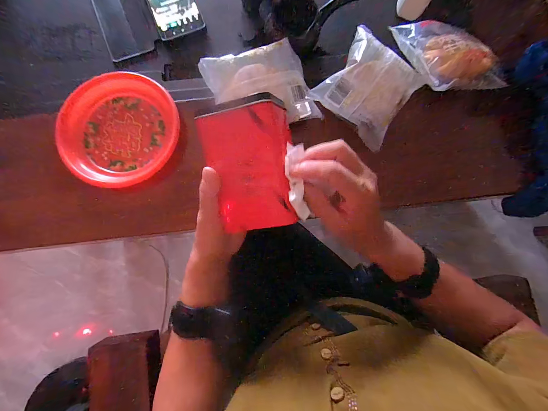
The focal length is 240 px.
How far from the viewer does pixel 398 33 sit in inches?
14.02

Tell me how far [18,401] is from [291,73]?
159.0 centimetres

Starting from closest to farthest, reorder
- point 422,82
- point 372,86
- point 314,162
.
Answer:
point 314,162 → point 372,86 → point 422,82

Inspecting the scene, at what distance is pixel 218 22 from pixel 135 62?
15.7 cm

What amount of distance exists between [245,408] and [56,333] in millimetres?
1261

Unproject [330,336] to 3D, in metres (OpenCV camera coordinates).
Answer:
(0.074, 0.171, 0.313)

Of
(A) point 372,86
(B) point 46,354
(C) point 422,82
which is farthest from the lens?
(B) point 46,354

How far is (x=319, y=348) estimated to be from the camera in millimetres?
301

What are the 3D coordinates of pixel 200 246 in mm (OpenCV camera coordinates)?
(-89, 50, 287)

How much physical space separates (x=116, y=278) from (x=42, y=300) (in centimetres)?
34.9

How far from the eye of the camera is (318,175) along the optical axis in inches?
8.88

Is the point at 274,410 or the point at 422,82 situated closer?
the point at 274,410

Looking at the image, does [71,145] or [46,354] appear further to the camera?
[46,354]

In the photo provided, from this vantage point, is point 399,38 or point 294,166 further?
point 399,38

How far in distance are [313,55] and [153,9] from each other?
0.907 feet

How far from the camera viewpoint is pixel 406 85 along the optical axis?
1.094ft

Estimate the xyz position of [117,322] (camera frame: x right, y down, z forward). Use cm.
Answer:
(-68.3, 51.2, 104.5)

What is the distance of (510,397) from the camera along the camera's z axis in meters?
0.186

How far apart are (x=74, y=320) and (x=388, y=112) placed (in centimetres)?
144.5

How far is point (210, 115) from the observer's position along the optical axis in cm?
25.0

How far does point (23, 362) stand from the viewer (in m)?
1.015

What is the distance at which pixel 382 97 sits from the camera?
0.321 m

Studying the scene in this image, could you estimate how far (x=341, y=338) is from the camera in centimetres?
30.7
